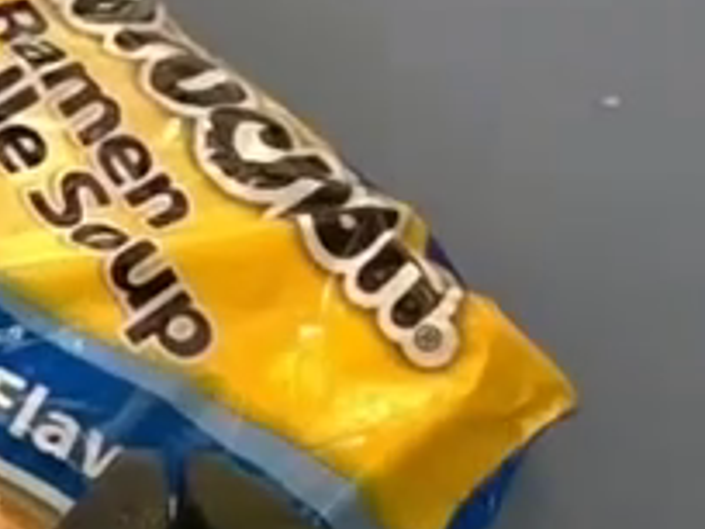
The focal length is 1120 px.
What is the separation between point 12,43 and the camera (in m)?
0.116

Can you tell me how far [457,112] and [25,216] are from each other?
0.262 ft

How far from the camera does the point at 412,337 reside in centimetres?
11.0

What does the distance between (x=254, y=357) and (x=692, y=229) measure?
83 mm

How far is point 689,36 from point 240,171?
97mm

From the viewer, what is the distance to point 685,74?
18.2 centimetres

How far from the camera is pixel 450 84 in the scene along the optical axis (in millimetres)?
172

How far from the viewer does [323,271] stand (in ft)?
0.363

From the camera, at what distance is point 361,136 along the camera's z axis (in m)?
0.164

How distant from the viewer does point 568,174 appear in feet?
0.553

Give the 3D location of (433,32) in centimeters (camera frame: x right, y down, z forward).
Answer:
(1.1, -3.5, 17.7)

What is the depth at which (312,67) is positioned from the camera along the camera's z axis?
6.65 inches

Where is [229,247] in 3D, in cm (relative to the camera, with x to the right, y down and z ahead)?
(-1.2, -0.2, 10.9)

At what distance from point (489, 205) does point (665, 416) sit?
0.035 meters

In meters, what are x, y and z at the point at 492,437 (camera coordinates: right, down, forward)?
(0.012, 0.017, 0.113)

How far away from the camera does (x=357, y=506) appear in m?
0.104

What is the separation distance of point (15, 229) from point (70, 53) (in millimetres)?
23
